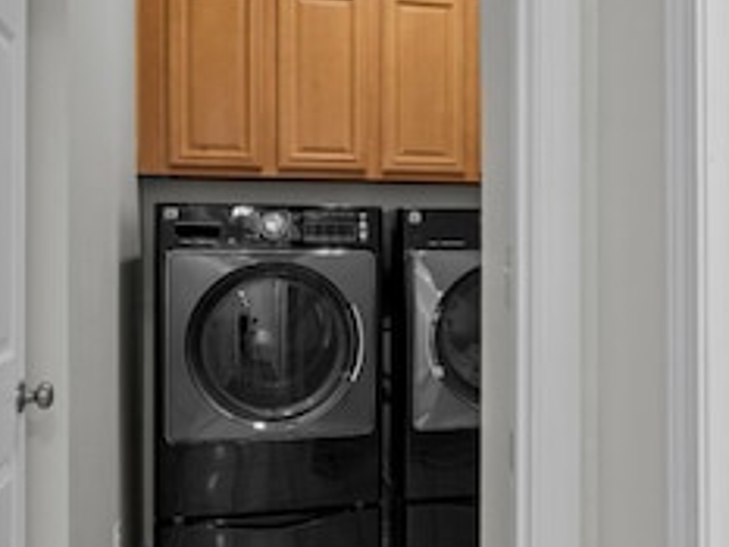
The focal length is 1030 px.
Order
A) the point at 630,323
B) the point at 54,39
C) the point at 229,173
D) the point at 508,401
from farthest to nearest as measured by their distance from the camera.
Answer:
the point at 229,173, the point at 54,39, the point at 508,401, the point at 630,323

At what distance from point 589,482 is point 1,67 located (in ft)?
4.10

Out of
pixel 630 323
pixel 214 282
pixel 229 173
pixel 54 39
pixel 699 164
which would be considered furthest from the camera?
pixel 229 173

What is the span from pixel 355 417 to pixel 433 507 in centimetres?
40

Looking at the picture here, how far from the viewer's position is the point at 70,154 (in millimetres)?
2313

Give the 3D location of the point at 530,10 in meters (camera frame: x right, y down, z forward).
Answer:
(0.22, -0.35, 1.33)

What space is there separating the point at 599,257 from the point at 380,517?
2.25 meters

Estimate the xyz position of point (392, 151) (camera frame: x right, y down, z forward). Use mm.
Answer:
(118, -460, 3905)

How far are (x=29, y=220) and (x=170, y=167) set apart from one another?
5.12 ft

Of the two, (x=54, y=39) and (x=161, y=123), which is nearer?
(x=54, y=39)

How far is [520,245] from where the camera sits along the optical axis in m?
1.35

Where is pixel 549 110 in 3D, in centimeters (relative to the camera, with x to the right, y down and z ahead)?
(24, -21, 133)

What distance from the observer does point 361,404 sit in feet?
11.1

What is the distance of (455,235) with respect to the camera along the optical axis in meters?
3.39

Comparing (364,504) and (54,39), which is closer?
(54,39)

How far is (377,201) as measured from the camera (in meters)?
4.10

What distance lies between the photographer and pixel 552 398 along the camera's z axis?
134cm

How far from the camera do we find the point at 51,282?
2.26 meters

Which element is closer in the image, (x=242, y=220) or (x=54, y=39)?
(x=54, y=39)

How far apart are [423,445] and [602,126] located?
87.1 inches

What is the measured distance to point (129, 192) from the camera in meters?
3.57

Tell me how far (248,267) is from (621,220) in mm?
2085

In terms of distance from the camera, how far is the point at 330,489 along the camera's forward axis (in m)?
3.35
